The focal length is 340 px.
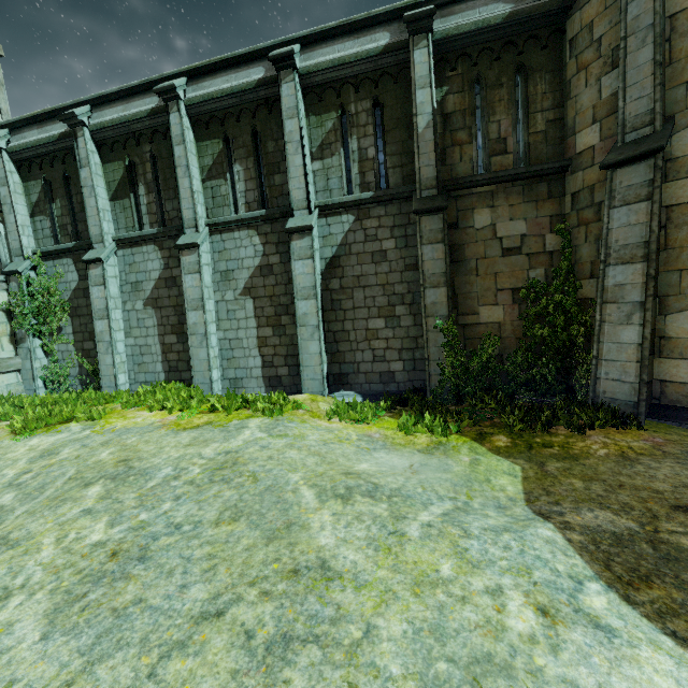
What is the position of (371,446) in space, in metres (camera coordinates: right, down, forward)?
(0.54, 2.03, 6.81)

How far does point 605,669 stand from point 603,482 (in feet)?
10.8

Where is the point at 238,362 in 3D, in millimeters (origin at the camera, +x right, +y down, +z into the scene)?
(-3429, 609, 11141)

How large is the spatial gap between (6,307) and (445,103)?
16.1 meters

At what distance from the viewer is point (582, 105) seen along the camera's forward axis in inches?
319

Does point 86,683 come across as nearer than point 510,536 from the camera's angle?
Yes

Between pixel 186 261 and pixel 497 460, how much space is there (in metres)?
10.1

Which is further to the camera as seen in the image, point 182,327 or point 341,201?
point 182,327

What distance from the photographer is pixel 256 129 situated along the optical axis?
10406 millimetres

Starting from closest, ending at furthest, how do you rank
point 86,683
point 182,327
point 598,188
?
1. point 86,683
2. point 598,188
3. point 182,327

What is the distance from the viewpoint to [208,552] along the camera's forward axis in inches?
143

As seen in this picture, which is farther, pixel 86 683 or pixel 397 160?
pixel 397 160

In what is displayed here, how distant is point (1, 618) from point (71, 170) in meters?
14.1

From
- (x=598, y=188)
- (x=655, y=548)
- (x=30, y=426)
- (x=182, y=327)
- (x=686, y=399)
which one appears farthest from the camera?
(x=182, y=327)

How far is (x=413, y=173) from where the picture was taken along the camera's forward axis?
31.3ft

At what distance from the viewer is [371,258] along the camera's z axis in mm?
9938

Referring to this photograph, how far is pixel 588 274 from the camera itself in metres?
8.24

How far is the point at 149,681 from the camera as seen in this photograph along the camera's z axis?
7.86 feet

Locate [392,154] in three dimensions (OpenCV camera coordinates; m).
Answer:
(1.36, -5.28, 9.58)

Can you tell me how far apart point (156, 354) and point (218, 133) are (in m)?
7.44

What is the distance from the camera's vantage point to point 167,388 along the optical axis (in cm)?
1105

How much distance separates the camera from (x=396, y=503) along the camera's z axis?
4.36m

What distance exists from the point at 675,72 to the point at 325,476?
9.87 metres
